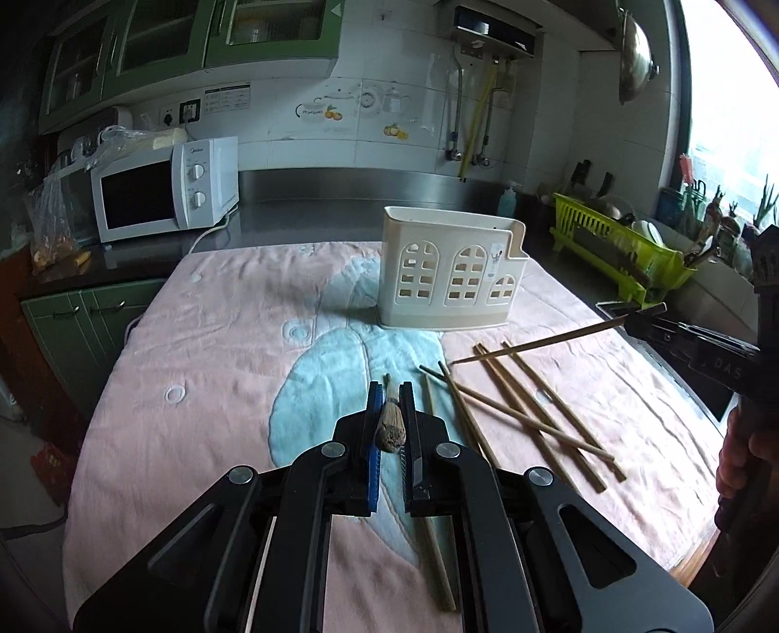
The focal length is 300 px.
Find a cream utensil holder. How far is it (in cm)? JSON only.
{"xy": [453, 273], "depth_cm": 35.1}
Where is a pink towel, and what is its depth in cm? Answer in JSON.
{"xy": [219, 341], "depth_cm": 32.3}
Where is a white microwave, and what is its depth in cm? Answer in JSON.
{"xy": [161, 195], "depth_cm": 57.9}
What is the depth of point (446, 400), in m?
0.297
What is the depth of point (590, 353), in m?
0.387
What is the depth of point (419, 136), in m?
1.025
